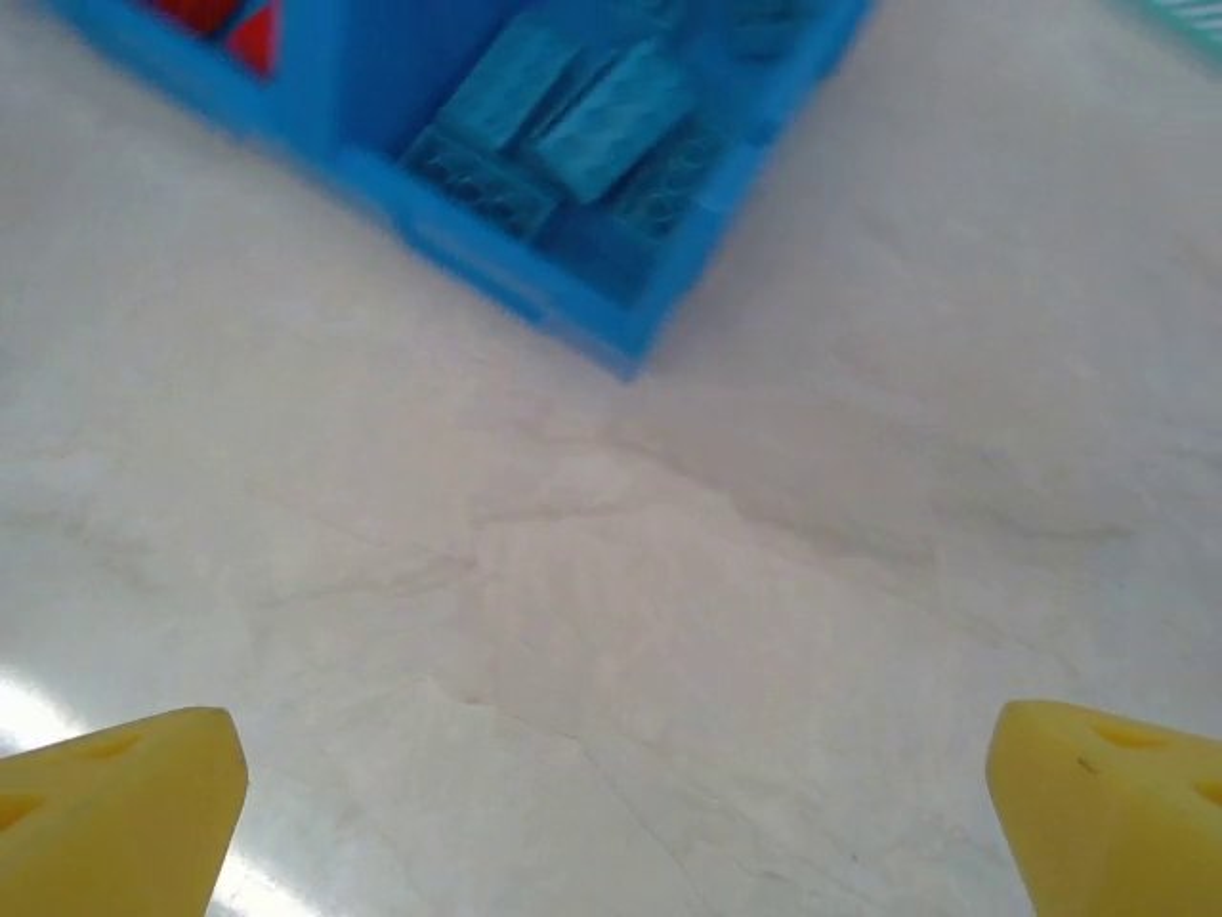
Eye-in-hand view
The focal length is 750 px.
object width the light blue legos at 573,115: 3.3 cm
the light blue legos at 573,115 longest dimension: 7.0 cm
